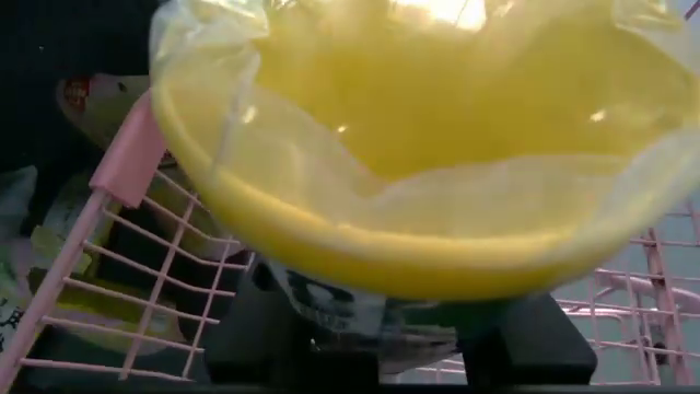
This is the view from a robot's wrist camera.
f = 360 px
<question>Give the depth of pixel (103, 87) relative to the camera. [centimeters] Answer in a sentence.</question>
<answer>The range from the camera to pixel (103, 87) is 30.5 cm.</answer>
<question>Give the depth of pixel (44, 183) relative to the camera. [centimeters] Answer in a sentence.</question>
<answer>The range from the camera to pixel (44, 183) is 55.7 cm.</answer>
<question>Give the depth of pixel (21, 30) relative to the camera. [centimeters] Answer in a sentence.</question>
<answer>The range from the camera to pixel (21, 30) is 28.1 cm.</answer>
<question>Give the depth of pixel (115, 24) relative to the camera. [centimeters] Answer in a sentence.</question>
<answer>The range from the camera to pixel (115, 24) is 27.3 cm.</answer>
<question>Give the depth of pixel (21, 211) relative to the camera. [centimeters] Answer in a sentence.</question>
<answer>The range from the camera to pixel (21, 211) is 53.1 cm.</answer>
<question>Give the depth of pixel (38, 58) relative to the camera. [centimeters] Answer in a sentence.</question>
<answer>The range from the camera to pixel (38, 58) is 30.5 cm.</answer>
